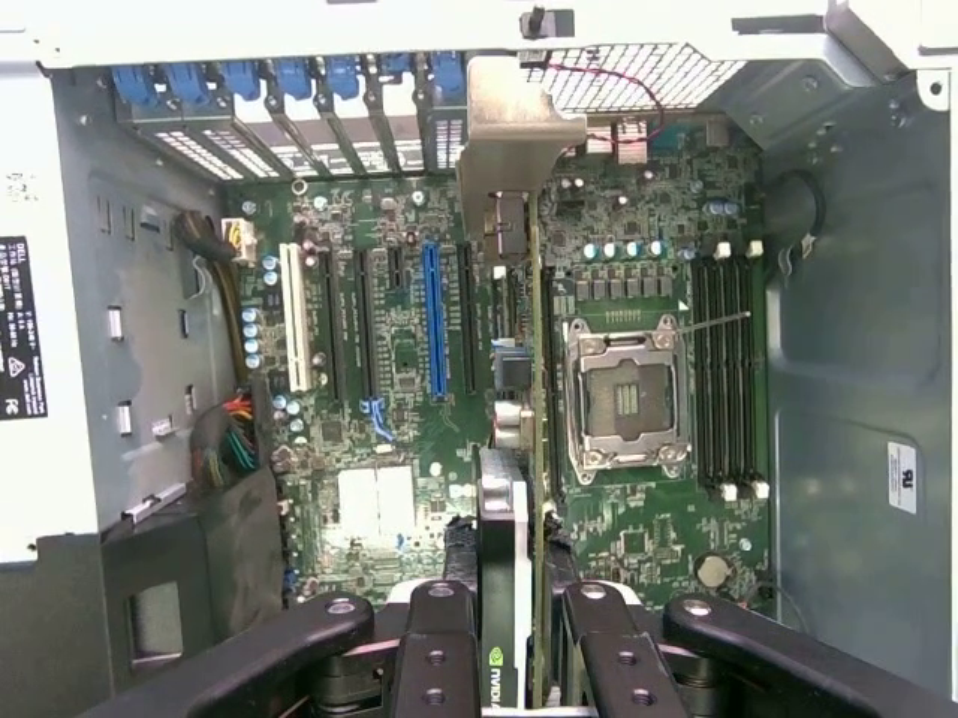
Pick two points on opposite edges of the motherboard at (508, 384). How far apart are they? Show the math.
Real size: about 30.4 cm
Edges: (271, 410), (762, 358)
Size in the image = sqrt((762 - 271)^2 + (410 - 358)^2) = 494 px
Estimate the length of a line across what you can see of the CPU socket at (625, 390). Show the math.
Real size: about 8.4 cm
Edges: (623, 332), (628, 467)
Size in the image = sqrt((628 - 623)^2 + (467 - 332)^2) = 135 px
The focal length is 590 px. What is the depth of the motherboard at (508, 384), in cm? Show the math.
Depth = focal length * real size / size in the image = 590 * 30.4 / 494 = 36.3 cm
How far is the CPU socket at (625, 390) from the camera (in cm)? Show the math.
Depth = focal length * real size / size in the image = 590 * 8.4 / 135 = 36.7 cm
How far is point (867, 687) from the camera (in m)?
0.08
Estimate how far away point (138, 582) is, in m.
0.22
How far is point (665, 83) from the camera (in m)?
0.28
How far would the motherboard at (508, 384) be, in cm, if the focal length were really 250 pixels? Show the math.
Depth = focal length * real size / size in the image = 250 * 30.4 / 494 = 15.4 cm
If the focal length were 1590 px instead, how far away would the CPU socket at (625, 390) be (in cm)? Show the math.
Depth = focal length * real size / size in the image = 1590 * 8.4 / 135 = 98.9 cm
